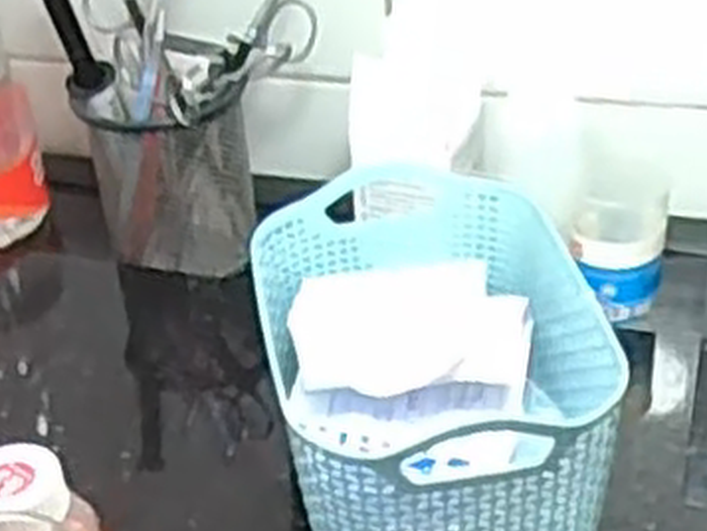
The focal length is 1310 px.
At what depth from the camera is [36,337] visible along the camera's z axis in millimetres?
773

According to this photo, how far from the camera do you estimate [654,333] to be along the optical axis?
0.63m

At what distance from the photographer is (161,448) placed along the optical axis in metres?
0.76

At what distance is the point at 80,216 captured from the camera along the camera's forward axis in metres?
0.78

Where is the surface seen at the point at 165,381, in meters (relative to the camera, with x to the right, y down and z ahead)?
(-0.107, 0.066, 0.740)

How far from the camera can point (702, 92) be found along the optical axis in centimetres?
59.2

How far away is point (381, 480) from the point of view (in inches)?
16.64

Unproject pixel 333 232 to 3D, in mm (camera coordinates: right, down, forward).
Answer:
(-8, -13, 556)

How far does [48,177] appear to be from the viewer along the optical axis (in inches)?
29.96

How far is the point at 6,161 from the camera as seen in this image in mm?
720

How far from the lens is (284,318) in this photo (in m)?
0.53

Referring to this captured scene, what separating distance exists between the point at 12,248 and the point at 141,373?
101 millimetres

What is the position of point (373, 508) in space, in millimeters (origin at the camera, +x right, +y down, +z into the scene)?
(7, 81, 431)

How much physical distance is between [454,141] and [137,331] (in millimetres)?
214
